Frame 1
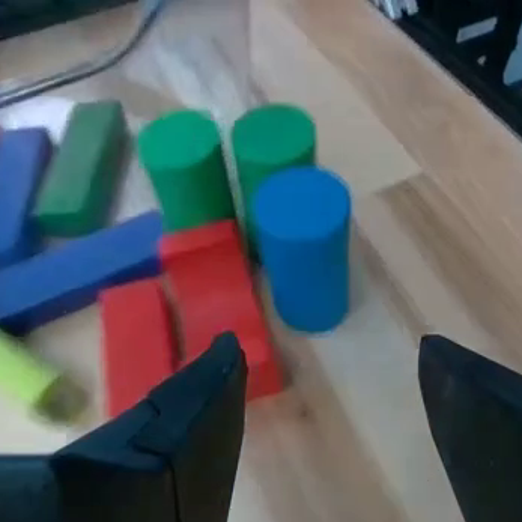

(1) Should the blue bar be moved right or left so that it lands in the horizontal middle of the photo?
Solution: right
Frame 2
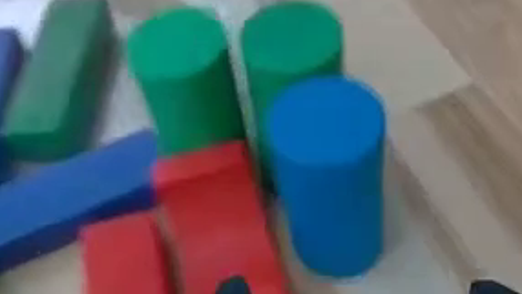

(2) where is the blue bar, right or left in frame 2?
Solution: left
